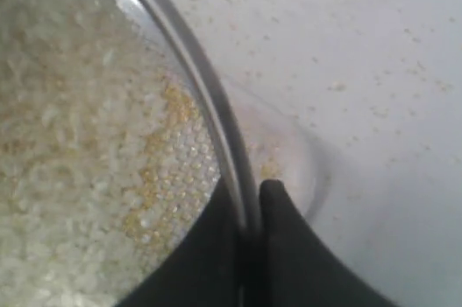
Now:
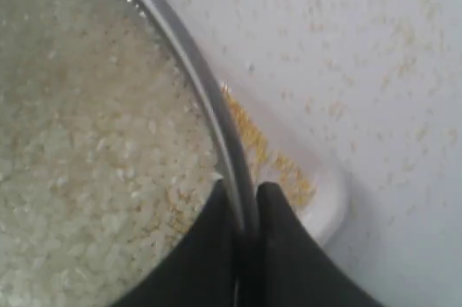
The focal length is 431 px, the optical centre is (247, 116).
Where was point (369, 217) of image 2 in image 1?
[346, 179]
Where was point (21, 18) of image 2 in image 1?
out of view
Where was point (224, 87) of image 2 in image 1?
[169, 78]
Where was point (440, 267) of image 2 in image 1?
[432, 216]
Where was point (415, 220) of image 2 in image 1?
[395, 173]
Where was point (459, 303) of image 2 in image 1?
[460, 250]
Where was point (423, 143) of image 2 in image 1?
[388, 89]
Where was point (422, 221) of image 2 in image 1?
[403, 172]
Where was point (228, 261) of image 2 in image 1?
on the gripper
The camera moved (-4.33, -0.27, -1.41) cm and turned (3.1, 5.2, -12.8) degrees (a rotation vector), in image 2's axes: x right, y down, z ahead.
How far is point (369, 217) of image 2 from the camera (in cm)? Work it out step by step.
In image 1: (346, 179)
Lens distortion: small
With the camera's turn undone = (346, 179) rotated by (-3.1, -5.2, 12.8) degrees = (288, 218)
Shift in x = 288 - 369 = -81 px
Pixels from centre = 288 - 247 = 41 px
Depth = (focal length * move right - pixels from centre * move ahead) / shift = (431 * (-4.33) - 41 * (-1.41)) / (-81) = (-1866.23 - (-57.81)) / (-81) = -1808.42 / (-81) = 22.3 cm
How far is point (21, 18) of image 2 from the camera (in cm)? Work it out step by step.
In image 1: out of view, so can't triangulate
Depth by eye ≈ 13.7 cm
